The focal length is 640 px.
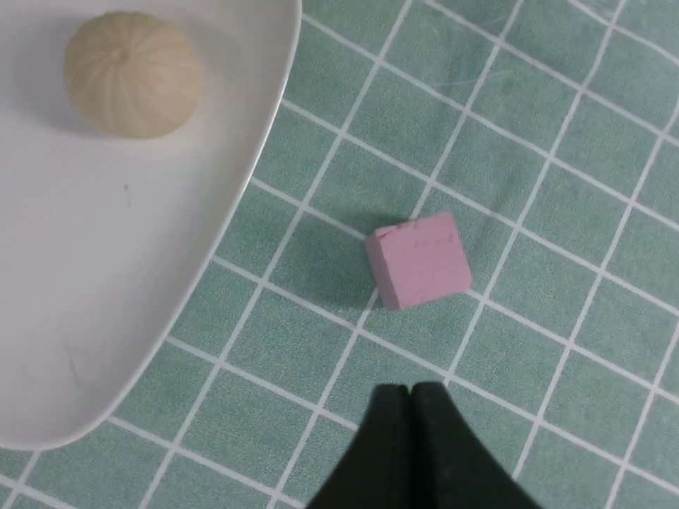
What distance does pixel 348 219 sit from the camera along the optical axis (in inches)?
11.81

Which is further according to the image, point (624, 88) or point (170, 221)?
point (624, 88)

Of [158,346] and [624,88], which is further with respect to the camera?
[624,88]

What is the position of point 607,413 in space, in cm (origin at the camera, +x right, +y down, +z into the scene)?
(12.9, 7.6, 30.1)

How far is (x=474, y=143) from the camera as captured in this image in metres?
0.309

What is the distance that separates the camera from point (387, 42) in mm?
309

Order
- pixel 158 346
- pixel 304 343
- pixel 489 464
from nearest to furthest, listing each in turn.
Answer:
pixel 489 464 < pixel 158 346 < pixel 304 343

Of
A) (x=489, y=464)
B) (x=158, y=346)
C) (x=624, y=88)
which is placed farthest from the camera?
(x=624, y=88)

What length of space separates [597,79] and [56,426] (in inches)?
11.52

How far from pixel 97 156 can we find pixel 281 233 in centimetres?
8.5

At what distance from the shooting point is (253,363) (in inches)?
11.41

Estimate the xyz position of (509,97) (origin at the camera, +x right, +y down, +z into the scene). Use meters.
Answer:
(0.084, -0.078, 0.314)

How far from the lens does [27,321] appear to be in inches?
10.99

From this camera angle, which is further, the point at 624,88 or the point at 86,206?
the point at 624,88

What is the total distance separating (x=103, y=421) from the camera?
28.2 cm

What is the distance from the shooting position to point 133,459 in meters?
0.281

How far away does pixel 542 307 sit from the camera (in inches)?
11.99

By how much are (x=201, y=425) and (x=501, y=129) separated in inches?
7.78

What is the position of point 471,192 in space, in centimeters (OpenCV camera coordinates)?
(6.4, -3.0, 30.7)

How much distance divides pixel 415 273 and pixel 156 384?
123 mm

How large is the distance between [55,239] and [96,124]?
53 millimetres

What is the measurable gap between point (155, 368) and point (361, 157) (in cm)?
13.3

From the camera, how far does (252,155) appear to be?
27.7 centimetres
